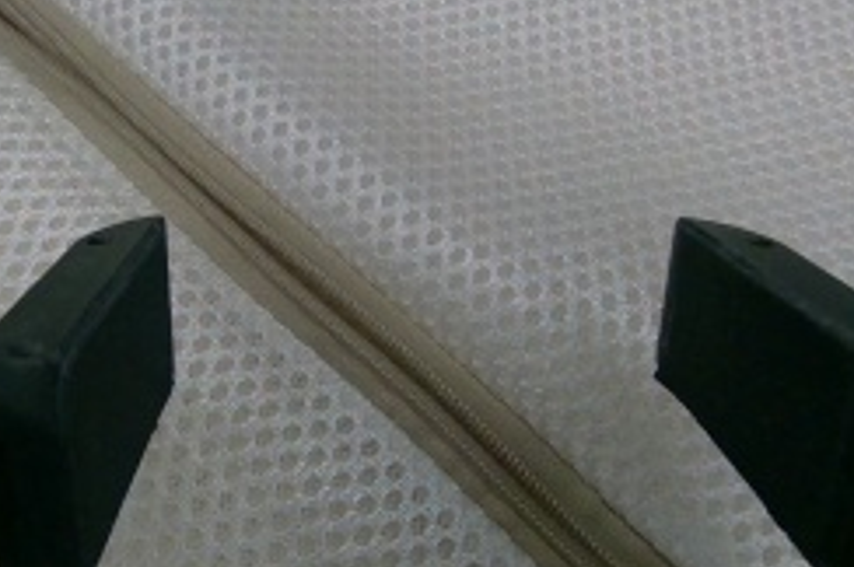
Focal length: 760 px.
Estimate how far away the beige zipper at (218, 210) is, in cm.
13.7
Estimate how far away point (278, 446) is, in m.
0.128
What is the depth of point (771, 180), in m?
0.148
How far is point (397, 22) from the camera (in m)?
0.159
